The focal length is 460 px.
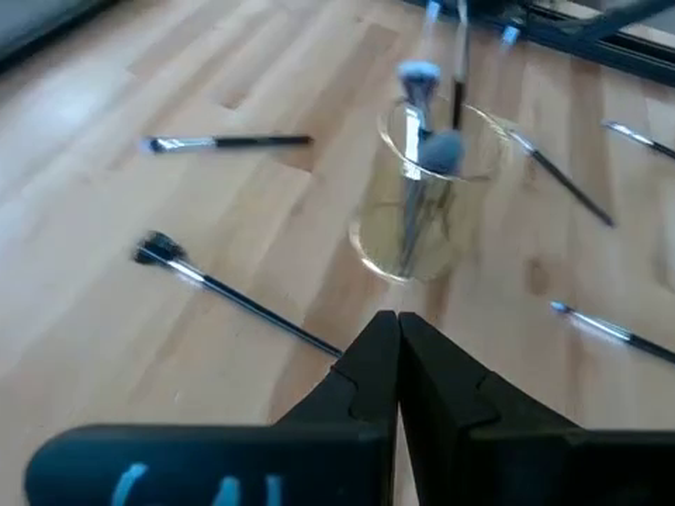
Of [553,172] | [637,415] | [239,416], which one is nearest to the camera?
[239,416]

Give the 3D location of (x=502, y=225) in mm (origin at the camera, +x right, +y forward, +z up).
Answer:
(138, 373, 23)

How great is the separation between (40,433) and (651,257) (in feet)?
1.473

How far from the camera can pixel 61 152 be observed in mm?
356

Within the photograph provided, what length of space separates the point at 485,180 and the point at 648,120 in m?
0.401

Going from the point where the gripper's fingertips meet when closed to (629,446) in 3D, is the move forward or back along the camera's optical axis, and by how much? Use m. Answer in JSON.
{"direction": "back", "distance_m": 0.075}

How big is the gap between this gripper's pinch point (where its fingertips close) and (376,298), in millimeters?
203

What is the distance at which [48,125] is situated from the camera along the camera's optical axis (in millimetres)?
371

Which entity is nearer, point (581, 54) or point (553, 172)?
point (553, 172)

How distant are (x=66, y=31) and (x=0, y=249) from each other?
264 mm

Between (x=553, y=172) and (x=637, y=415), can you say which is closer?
(x=637, y=415)

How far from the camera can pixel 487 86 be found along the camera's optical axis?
50.7 cm

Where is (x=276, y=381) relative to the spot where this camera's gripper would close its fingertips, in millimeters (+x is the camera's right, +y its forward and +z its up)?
(-52, 158, -55)

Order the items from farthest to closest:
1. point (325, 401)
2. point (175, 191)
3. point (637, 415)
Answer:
point (175, 191) → point (637, 415) → point (325, 401)

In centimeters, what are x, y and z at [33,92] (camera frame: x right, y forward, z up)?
(-25.5, 39.3, 13.5)

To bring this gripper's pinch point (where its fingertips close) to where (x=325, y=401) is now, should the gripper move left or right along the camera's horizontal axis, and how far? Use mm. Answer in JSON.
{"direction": "left", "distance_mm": 18}

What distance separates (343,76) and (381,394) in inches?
18.09

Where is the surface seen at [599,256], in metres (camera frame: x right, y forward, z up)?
(0.218, 0.365, -0.003)

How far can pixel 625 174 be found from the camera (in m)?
0.441

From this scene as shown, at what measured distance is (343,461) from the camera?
35 millimetres

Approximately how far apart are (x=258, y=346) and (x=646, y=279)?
1.024 ft

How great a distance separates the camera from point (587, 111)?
506 millimetres

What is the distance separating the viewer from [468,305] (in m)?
0.318

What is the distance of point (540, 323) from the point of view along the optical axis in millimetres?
315

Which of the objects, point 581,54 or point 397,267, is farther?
point 581,54

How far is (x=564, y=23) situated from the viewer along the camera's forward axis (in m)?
0.587

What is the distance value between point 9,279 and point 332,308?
198 mm
